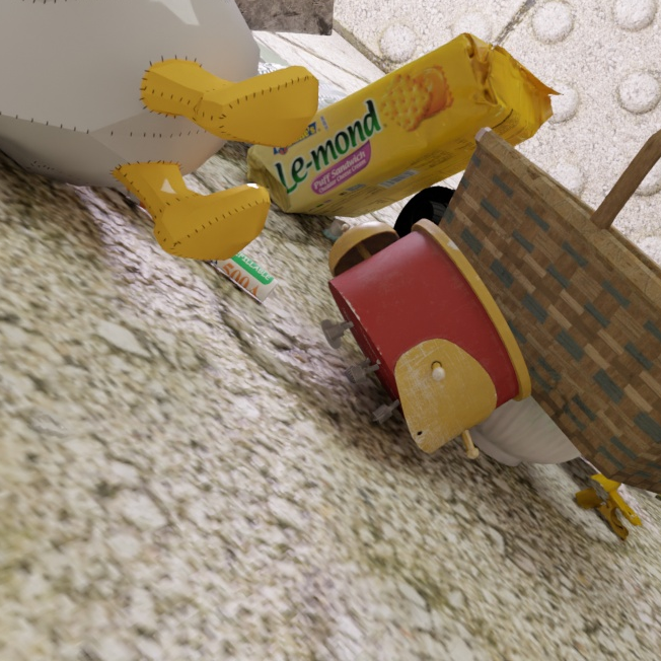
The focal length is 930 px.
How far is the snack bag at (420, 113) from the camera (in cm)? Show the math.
Endpoints: (274, 204), (527, 69)
Actual span: about 24.1 cm
Span in pixels = sqrt((527 - 274)^2 + (204 - 69)^2) = 287 px
Distance = focal length * actual span / span in pixels = 930 * 24.1 / 287 = 78.1 cm
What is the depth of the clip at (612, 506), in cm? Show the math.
Endpoints: (591, 486), (642, 525)
Actual span: about 4.6 cm
Span in pixels = sqrt((642 - 591)^2 + (525 - 486)^2) = 64 px
Distance = focal length * actual span / span in pixels = 930 * 4.6 / 64 = 66.8 cm
